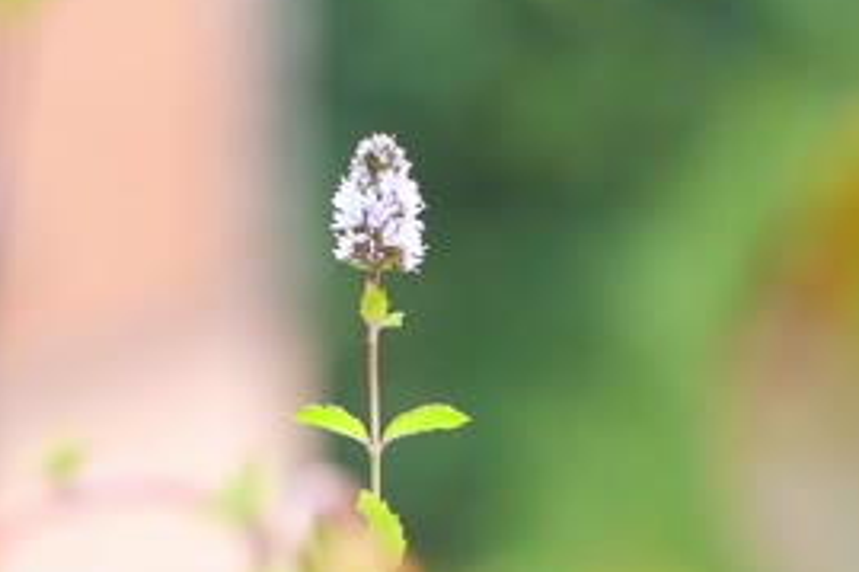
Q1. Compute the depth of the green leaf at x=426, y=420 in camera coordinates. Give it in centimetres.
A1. The green leaf at x=426, y=420 sits about 63 centimetres away.

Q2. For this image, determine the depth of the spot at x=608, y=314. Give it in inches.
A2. Its depth is about 35 inches.

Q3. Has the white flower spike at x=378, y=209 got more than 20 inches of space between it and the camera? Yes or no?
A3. Yes

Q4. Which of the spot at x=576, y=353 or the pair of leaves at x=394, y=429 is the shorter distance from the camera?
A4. The pair of leaves at x=394, y=429 sits closer.

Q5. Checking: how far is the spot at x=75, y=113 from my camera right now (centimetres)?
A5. Roughly 75 centimetres from the viewpoint.

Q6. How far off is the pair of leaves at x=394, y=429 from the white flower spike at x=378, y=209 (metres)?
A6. The distance is about 0.05 metres.

